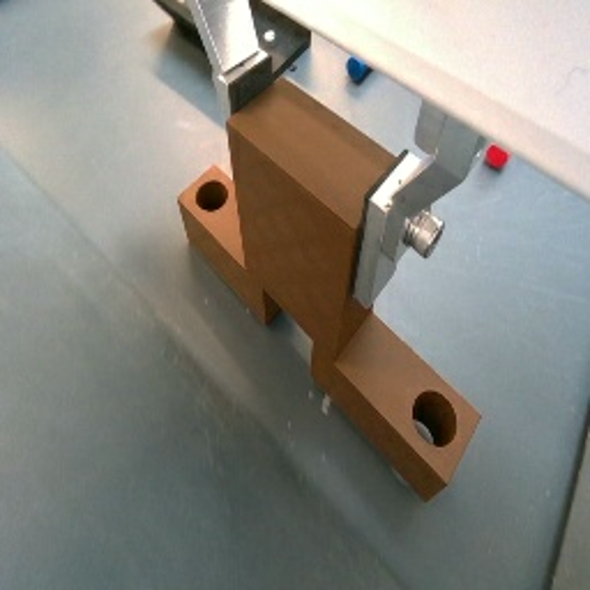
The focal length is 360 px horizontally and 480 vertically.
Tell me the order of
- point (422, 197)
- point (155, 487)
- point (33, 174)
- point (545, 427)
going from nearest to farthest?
1. point (422, 197)
2. point (155, 487)
3. point (545, 427)
4. point (33, 174)

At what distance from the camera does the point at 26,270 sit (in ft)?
0.58

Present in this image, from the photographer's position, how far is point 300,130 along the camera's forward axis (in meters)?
0.13

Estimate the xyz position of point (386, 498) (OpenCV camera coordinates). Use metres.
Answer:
(0.049, 0.076, 0.178)

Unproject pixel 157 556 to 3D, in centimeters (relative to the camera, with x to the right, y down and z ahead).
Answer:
(-4.1, 6.2, 11.3)

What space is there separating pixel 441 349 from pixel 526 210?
11.3 cm

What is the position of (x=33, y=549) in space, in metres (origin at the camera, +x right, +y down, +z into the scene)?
(-0.070, 0.053, 0.098)

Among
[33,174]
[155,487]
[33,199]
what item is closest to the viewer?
[155,487]

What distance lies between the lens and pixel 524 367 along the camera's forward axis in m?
0.21

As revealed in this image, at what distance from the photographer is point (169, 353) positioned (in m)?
0.19

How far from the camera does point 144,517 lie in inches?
4.70

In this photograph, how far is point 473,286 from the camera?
22.7cm

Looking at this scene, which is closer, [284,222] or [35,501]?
[35,501]

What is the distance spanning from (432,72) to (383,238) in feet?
0.15

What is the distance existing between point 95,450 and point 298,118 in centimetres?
11.7

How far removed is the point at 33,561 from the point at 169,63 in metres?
0.30

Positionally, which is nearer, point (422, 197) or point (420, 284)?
point (422, 197)

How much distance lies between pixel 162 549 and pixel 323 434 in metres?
0.10

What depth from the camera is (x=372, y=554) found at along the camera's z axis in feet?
0.55

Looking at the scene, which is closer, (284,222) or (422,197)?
(422,197)

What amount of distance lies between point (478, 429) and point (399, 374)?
0.06m

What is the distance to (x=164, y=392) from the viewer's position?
16.5 centimetres

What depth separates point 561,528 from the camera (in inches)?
6.84
